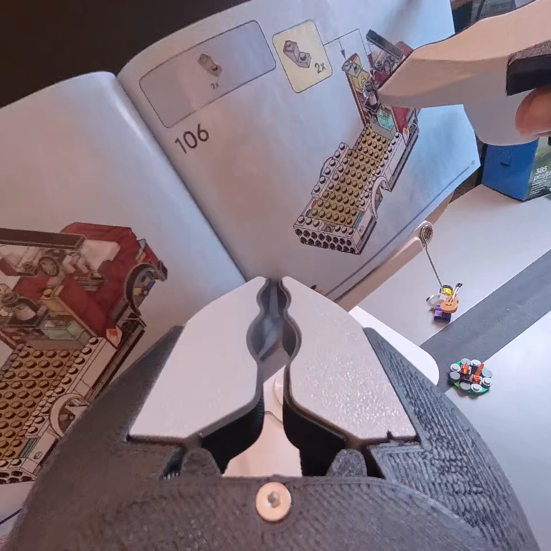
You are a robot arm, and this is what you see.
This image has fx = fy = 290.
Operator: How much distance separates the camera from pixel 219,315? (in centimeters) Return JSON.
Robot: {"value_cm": 10}
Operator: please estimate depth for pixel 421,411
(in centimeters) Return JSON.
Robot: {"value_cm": 7}
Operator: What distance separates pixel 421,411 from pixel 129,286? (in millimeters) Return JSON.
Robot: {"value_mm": 110}
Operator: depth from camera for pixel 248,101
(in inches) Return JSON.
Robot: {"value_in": 5}
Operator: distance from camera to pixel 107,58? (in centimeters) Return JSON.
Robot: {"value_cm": 11}
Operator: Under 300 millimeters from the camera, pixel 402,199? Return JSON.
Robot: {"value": true}
